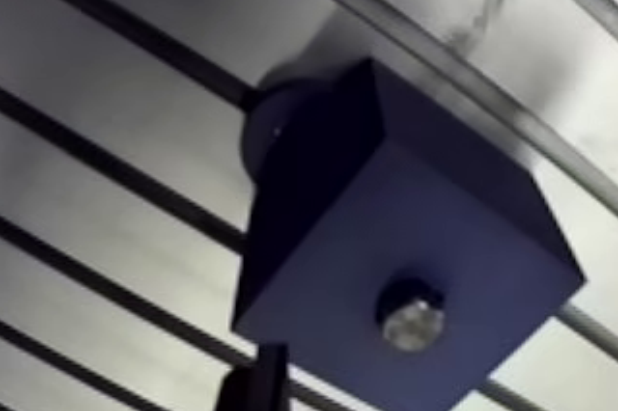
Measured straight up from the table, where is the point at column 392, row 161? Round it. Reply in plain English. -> It's 7 cm up.
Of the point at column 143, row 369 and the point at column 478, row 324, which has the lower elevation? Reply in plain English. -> The point at column 143, row 369 is lower.
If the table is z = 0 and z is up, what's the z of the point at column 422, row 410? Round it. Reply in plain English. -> It's 7 cm up.
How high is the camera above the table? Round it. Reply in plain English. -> It's 24 cm up.
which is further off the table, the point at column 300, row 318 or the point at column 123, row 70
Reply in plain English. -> It's the point at column 300, row 318.
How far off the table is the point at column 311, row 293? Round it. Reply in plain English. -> It's 7 cm up.
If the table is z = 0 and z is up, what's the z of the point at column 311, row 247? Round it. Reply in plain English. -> It's 7 cm up.
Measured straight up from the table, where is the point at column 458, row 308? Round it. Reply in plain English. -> It's 7 cm up.
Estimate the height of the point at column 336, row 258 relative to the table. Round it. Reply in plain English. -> Its height is 7 cm.
